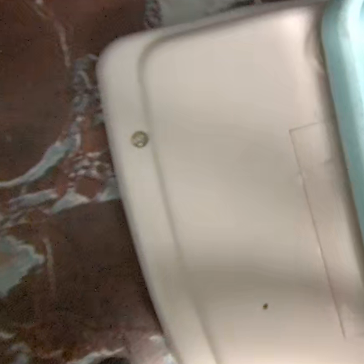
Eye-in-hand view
Relative to the camera, the spot at <184, 363> sits at a depth of 12.6 cm.
The vector from the spot at <184, 363> to the spot at <112, 331> has a length of 2.0 cm.
Looking through the camera, the spot at <201, 303> is about 11.9 cm away.
In camera coordinates, the spot at <196, 200> has a depth of 11.3 cm.
The 3D distance between the spot at <217, 174> and the spot at <196, 200> comes to 0.8 cm.
The estimated depth of the spot at <119, 181> from the camera is 12.0 cm.
The direct distance between the spot at <361, 331> and the spot at <201, 303> works out to 4.3 cm.
Seen from the camera, the spot at <112, 331> lies at a depth of 12.7 cm.
